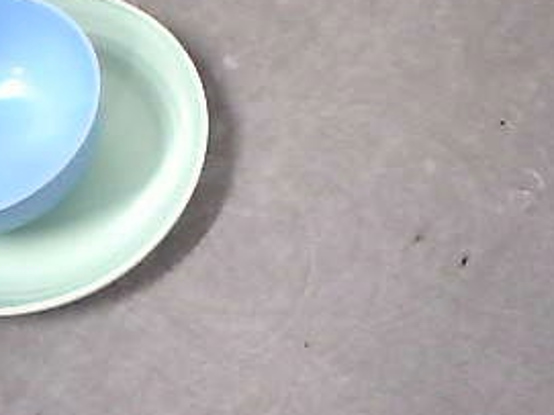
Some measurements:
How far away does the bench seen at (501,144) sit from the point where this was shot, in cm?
Close to 48.8 centimeters.
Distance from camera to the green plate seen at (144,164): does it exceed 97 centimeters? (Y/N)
N
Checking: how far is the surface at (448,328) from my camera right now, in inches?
The camera is 17.3 inches from the surface at (448,328).
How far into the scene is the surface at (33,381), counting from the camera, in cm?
43.2 centimeters from the camera.
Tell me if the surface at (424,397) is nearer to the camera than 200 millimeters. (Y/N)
N
